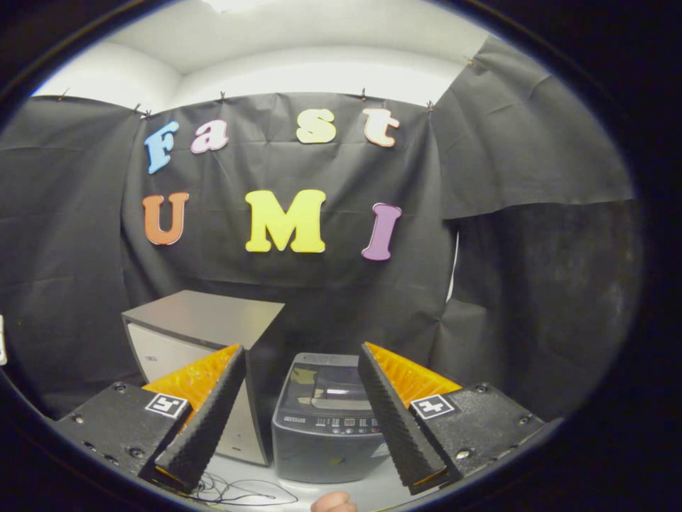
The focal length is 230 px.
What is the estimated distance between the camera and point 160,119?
797 millimetres

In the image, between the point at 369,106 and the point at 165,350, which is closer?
the point at 165,350

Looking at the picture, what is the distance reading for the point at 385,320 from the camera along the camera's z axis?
1.062 metres

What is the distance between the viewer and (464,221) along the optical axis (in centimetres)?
93.4

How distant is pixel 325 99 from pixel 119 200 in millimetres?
1306

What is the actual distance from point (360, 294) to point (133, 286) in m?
1.256

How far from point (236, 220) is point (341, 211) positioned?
475 mm

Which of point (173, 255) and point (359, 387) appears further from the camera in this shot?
point (173, 255)

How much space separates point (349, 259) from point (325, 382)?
0.606 metres

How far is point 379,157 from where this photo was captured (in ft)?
3.256

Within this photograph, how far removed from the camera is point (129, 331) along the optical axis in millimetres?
376

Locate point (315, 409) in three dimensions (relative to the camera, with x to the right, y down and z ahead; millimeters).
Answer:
(-49, 464, 470)

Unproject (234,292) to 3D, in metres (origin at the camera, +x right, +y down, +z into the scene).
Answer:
(-0.501, 0.202, 0.994)

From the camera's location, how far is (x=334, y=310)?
1056 mm

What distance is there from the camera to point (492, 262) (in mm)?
750

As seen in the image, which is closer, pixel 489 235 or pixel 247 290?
pixel 489 235

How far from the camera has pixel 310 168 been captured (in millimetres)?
968

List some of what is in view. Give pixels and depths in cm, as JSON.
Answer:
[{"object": "little washing machine", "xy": [325, 427], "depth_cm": 40.0}, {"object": "grey box", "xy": [197, 334], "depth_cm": 39.8}]
